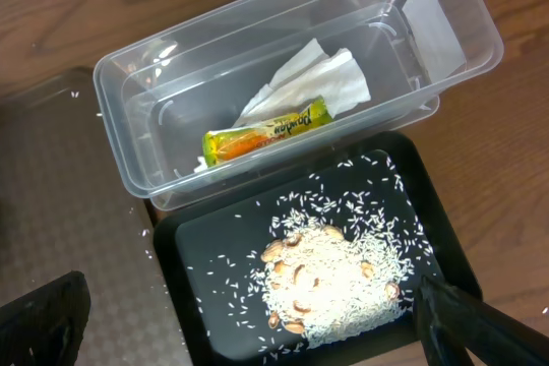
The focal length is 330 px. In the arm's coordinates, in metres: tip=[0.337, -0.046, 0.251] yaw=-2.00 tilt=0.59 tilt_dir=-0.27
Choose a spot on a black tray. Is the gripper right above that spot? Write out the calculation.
Black tray: pixel (203, 233)
Spot straight below the gripper: (272, 253)
Error right in the image ≈ -0.074 m
Error up in the image ≈ 0.020 m
Image right, in the arm's axes = (cos(yaw), sin(yaw)) = (cos(-2.00), sin(-2.00)) = (-0.416, -0.909)
Image up, in the arm's axes = (-sin(yaw), cos(yaw)) = (0.909, -0.416)
Move = error right × image right + error up × image up = -0.074 × (-0.416, -0.909) + 0.020 × (0.909, -0.416) = (0.049, 0.059) m
Goal = tip + move = (0.337, -0.046) + (0.049, 0.059) = (0.386, 0.013) m
Distance to move = √(0.049² + 0.059²) = 0.077 m
Lined up (within 0.02 m)? 0.077 ≥ 0.02, so no
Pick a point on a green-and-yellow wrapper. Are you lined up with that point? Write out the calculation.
Green-and-yellow wrapper: pixel (231, 142)
Spot straight below the gripper: (272, 253)
Error right in the image ≈ -0.040 m
Error up in the image ≈ 0.109 m
Image right, in the arm's axes = (cos(yaw), sin(yaw)) = (cos(-2.00), sin(-2.00)) = (-0.416, -0.909)
Image up, in the arm's axes = (-sin(yaw), cos(yaw)) = (0.909, -0.416)
Move = error right × image right + error up × image up = -0.040 × (-0.416, -0.909) + 0.109 × (0.909, -0.416) = (0.116, -0.009) m
Goal = tip + move = (0.337, -0.046) + (0.116, -0.009) = (0.453, -0.055) m
Distance to move = √(0.116² + (-0.009)²) = 0.116 m
Lined up (within 0.02 m)? 0.116 ≥ 0.02, so no
